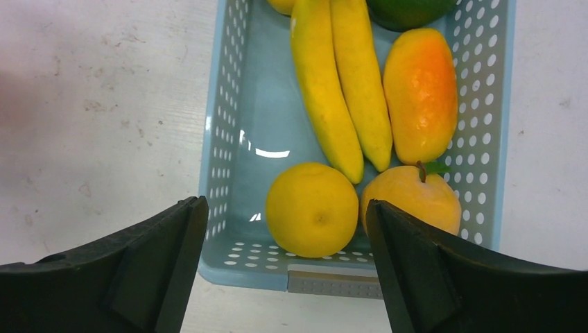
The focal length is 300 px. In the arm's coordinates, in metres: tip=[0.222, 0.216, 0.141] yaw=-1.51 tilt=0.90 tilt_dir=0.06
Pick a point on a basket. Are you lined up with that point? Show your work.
Basket: at (260, 139)
Where the gripper would land, going straight down: (286, 193)
Gap right in the image ≈ -0.025 m
Gap up in the image ≈ 0.047 m
Image right, in the arm's axes = (cos(yaw), sin(yaw)) = (cos(-1.51), sin(-1.51)) = (0.061, -0.998)
Image up, in the arm's axes = (-sin(yaw), cos(yaw)) = (0.998, 0.061)
Move = gap right · image right + gap up · image up = -0.025 · (0.061, -0.998) + 0.047 · (0.998, 0.061) = (0.045, 0.028) m
New position = tip + move = (0.222, 0.216) + (0.045, 0.028) = (0.267, 0.244) m
Distance to move = √(0.045² + 0.028²) = 0.053 m
Lined up (within 0.02 m)? 0.053 ≥ 0.02, so no
